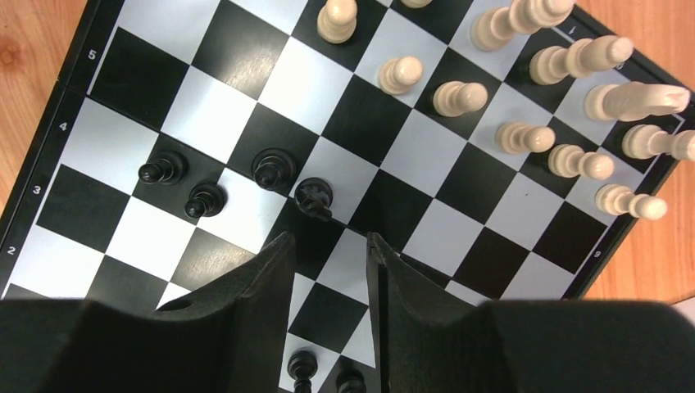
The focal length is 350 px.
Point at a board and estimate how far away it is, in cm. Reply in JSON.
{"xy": [211, 79], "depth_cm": 15.1}
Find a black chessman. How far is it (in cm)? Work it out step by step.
Location: (165, 169)
Opposite edges: (163, 151), (163, 183)
Span in the image = 183 - 151 = 32 px
Real span ~ 1.4 cm
Depth = focal length * real span / span in the image = 350 * 1.4 / 32 = 15.3 cm
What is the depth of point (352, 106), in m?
0.159
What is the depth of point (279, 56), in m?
0.152
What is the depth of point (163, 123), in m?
0.153
